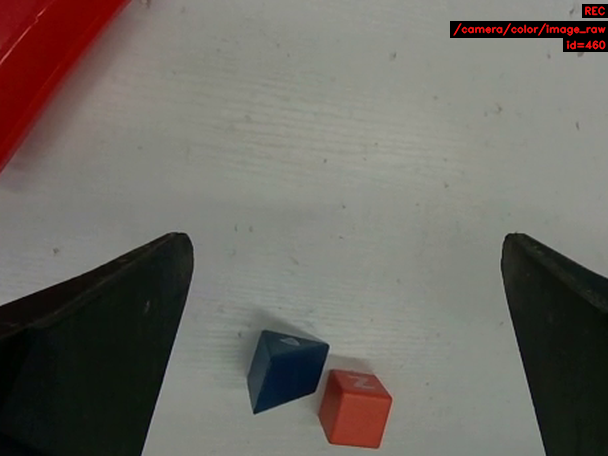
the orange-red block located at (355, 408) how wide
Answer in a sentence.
I'd estimate 4.1 cm.
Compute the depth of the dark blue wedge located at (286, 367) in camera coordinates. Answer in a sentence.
It's roughly 26.4 cm from the lens.
